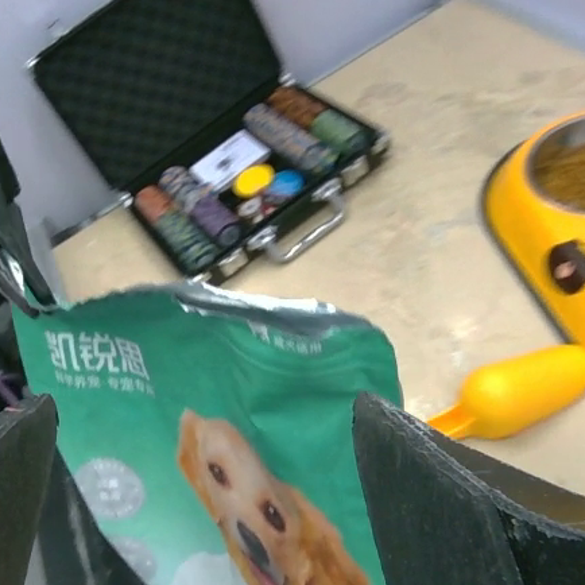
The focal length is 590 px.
<question>Along the gripper's forward direction, how far do the fingertips have left to the yellow scoop?
(A) 9.9 cm
(B) 14.4 cm
(C) 6.8 cm
(D) 20.9 cm</question>
<answer>D</answer>
<question>Quick check: fingertips to the bag at column 142, row 356, along the approach axis, how far?
(A) 18.0 cm
(B) 35.6 cm
(C) 9.1 cm</question>
<answer>C</answer>
<question>Follow the gripper's pointing line: does it get within 5 cm of the bag at column 142, row 356?
(A) Yes
(B) No</question>
<answer>B</answer>
<question>The yellow scoop, relative to the gripper: left side or right side?
(A) left
(B) right</question>
<answer>B</answer>
